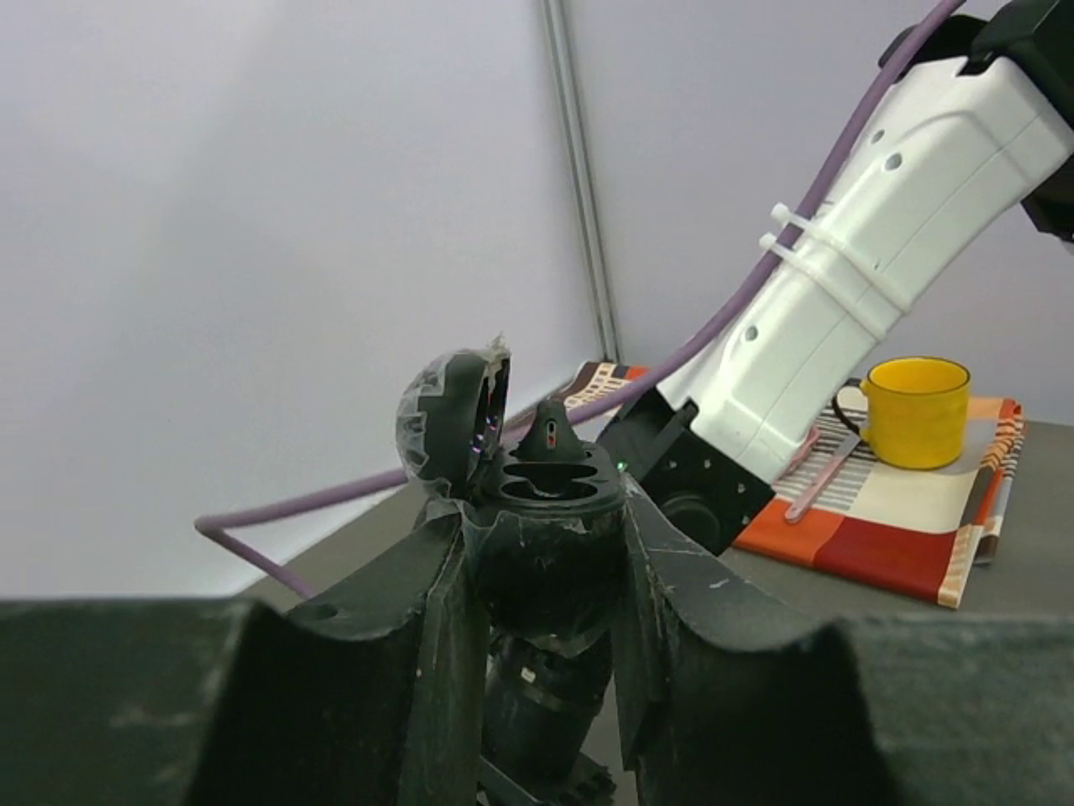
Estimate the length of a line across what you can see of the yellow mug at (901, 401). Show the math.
Real size ≈ 11.3 cm
Edges: (901, 358), (901, 467)
Apparent size = 467 − 358 = 109 px
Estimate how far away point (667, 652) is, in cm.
6.4
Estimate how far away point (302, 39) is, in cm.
67.7
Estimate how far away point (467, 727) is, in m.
0.090
